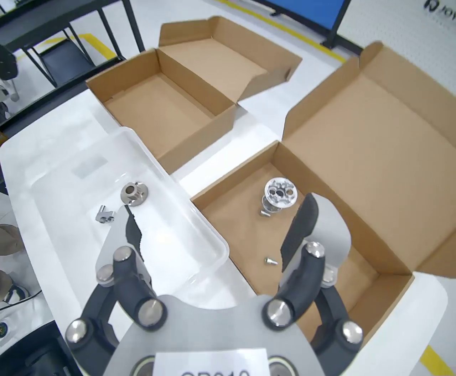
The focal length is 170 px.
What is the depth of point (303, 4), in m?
1.365
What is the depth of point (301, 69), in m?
1.323
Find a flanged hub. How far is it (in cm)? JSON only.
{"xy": [133, 193], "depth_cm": 33.4}
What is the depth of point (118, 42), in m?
1.546
